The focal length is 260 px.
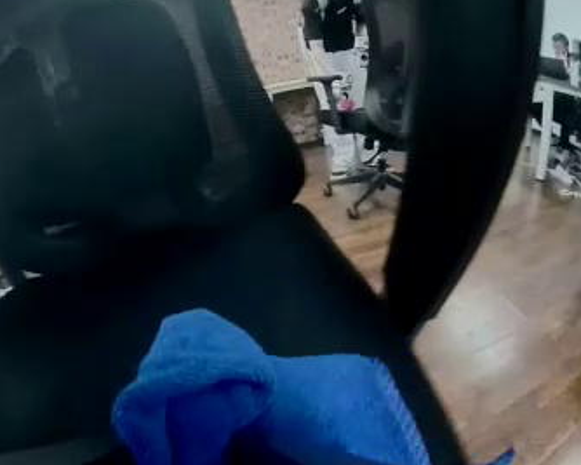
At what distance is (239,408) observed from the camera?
0.074 meters

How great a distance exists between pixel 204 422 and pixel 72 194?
0.319 m

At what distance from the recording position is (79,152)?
24.0 centimetres

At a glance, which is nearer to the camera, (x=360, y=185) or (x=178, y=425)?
(x=178, y=425)

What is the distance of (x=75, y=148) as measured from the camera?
23.7cm

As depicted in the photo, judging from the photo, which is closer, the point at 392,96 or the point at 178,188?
the point at 178,188

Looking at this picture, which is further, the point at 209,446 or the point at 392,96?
the point at 392,96

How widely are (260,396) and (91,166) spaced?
1.010ft

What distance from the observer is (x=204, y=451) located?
6.4 cm

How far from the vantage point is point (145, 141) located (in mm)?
263

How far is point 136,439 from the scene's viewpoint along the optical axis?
5.3cm

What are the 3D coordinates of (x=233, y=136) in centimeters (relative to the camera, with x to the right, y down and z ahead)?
(-5.8, -10.9, 29.5)

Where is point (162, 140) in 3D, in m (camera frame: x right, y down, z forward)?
(-0.133, -0.108, 0.269)

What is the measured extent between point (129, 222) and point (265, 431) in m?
0.303

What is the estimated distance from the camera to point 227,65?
26.4cm

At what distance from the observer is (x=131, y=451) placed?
0.169ft

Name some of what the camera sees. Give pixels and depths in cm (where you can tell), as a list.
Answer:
- cloth (221, 403): 7.1 cm
- seat (157, 296)

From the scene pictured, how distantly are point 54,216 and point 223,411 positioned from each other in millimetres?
345
